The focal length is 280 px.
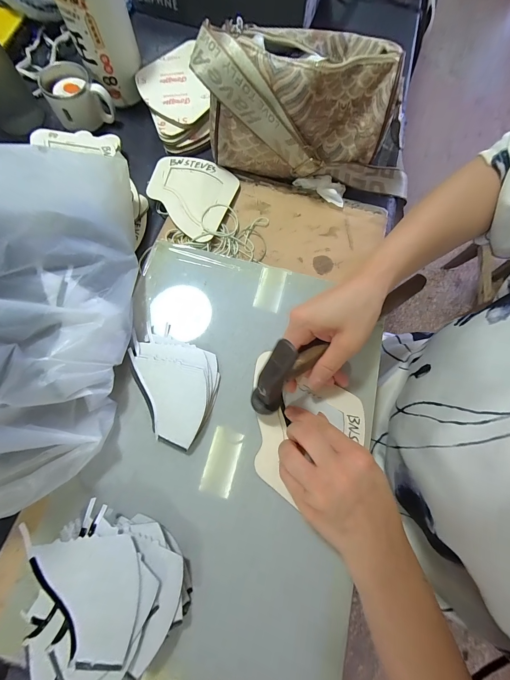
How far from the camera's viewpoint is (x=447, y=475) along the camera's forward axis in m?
0.21

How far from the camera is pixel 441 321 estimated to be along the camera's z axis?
3.714ft

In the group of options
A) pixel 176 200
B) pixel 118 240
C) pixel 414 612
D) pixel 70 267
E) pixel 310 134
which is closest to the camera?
pixel 414 612

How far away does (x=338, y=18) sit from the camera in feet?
1.80

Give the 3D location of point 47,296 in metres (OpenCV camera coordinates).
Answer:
(-0.178, -0.037, 0.236)

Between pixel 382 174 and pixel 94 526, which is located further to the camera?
pixel 382 174

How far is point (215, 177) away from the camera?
0.39 m

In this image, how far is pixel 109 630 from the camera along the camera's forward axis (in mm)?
200

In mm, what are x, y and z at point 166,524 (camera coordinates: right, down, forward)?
(-81, 168, 251)

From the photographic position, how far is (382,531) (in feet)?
0.68

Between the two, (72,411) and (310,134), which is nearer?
(72,411)

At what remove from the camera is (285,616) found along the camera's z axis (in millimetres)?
242

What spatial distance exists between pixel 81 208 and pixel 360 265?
31.4cm

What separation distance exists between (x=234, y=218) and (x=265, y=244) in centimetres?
5.6

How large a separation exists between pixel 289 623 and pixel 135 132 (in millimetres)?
636

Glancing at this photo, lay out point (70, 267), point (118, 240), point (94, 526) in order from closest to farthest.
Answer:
point (94, 526)
point (70, 267)
point (118, 240)

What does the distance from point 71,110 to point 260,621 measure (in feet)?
2.11

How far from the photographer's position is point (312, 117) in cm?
31.3

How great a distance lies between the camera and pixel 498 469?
0.18 m

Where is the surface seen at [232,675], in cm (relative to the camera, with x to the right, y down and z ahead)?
(-1.8, 26.8, 22.0)

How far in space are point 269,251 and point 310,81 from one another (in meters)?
0.17

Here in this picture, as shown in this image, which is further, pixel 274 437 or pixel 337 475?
pixel 274 437

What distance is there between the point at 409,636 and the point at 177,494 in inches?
7.83
